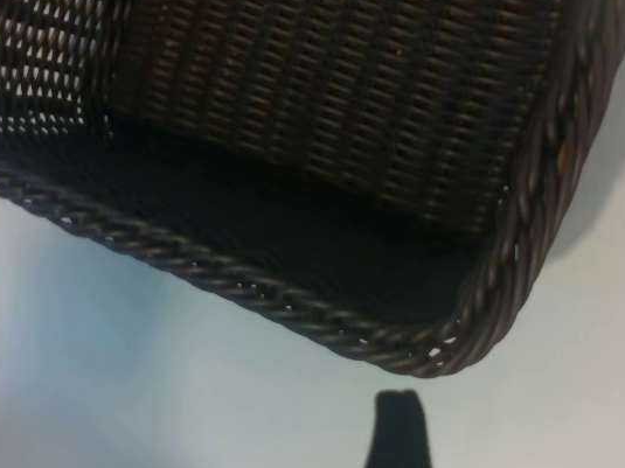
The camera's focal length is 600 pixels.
1. More than 0.2 m between the camera and the spot at pixel column 324, row 449? Answer in JSON.
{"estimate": true}
2. please estimate depth for the spot at pixel column 175, row 13
(in meters) Round it. Answer in JSON.
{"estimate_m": 0.32}
3. Which one is closer up, the spot at pixel column 47, row 349 or the spot at pixel column 609, row 419? Answer in JSON.
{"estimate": "spot at pixel column 609, row 419"}
